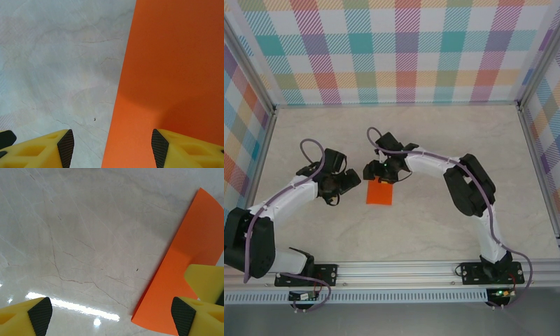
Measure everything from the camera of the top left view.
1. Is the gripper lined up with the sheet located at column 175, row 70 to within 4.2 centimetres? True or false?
False.
